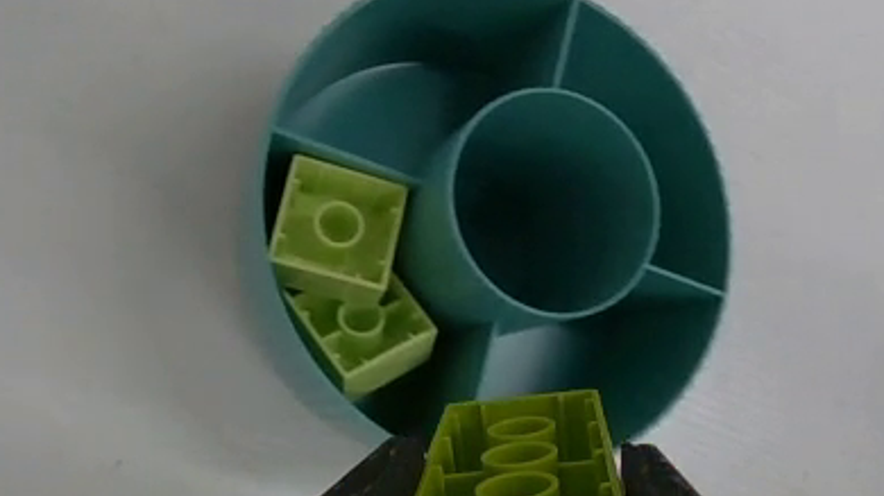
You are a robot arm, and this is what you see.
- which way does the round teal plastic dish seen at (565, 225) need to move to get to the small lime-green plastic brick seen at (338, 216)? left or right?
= left
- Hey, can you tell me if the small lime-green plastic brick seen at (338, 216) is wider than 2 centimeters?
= yes
